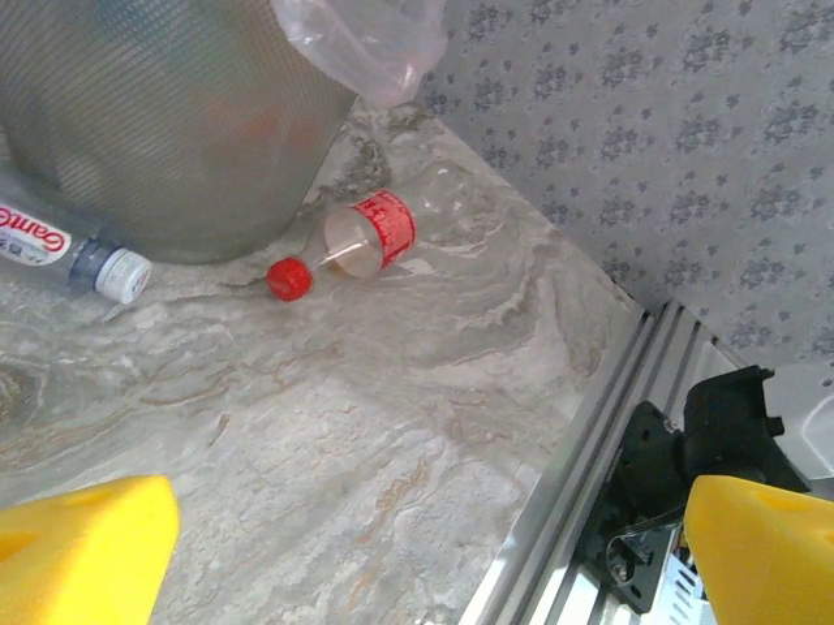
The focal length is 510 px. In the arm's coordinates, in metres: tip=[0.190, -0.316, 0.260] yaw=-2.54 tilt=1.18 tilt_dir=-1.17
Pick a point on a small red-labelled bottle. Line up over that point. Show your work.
Small red-labelled bottle: at (362, 237)
Where the gripper would land: below the picture
Error right in the picture ~ 0.031 m
Error up in the picture ~ 0.269 m
Picture right, in the arm's axes = (cos(yaw), sin(yaw)) = (cos(-2.54), sin(-2.54)) = (-0.824, -0.566)
Picture up, in the arm's axes = (-sin(yaw), cos(yaw)) = (0.566, -0.824)
Move = error right * picture right + error up * picture up = 0.031 * (-0.824, -0.566) + 0.269 * (0.566, -0.824) = (0.127, -0.239) m
Target = tip + move = (0.190, -0.316) + (0.127, -0.239) = (0.317, -0.555) m
Distance to move = sqrt(0.127**2 + (-0.239)**2) = 0.271 m
Lined up before moving (within 0.02 m)? 0.271 >= 0.02, so no
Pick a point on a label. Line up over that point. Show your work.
Label: at (30, 241)
Where the gripper would land: below the picture
Error right in the picture ~ -0.159 m
Error up in the picture ~ 0.178 m
Picture right, in the arm's axes = (cos(yaw), sin(yaw)) = (cos(-2.54), sin(-2.54)) = (-0.824, -0.566)
Picture up, in the arm's axes = (-sin(yaw), cos(yaw)) = (0.566, -0.824)
Move = error right * picture right + error up * picture up = -0.159 * (-0.824, -0.566) + 0.178 * (0.566, -0.824) = (0.232, -0.057) m
Target = tip + move = (0.190, -0.316) + (0.232, -0.057) = (0.422, -0.373) m
Distance to move = sqrt(0.232**2 + (-0.057)**2) = 0.239 m
Lined up before moving (within 0.02 m)? 0.239 >= 0.02, so no
